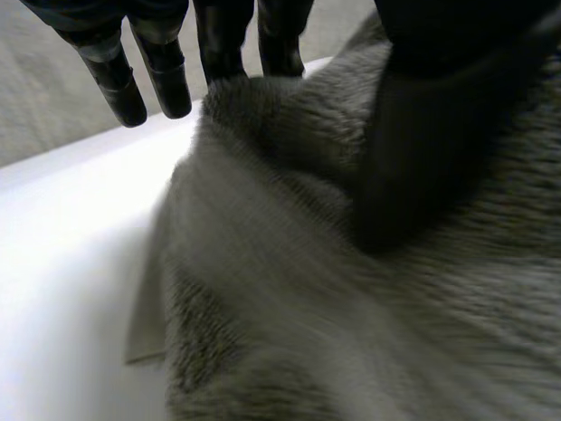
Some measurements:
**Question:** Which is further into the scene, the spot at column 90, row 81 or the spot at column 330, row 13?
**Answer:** The spot at column 330, row 13 is further away.

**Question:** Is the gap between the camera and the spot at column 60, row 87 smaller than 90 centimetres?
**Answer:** Yes.

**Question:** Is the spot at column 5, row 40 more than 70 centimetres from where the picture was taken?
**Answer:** No.

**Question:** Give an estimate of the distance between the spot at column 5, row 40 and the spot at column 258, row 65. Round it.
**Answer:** approx 44 centimetres

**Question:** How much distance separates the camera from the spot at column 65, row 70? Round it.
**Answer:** The camera is 50 centimetres from the spot at column 65, row 70.

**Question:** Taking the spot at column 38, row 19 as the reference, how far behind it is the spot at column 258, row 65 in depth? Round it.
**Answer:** 28 centimetres behind.

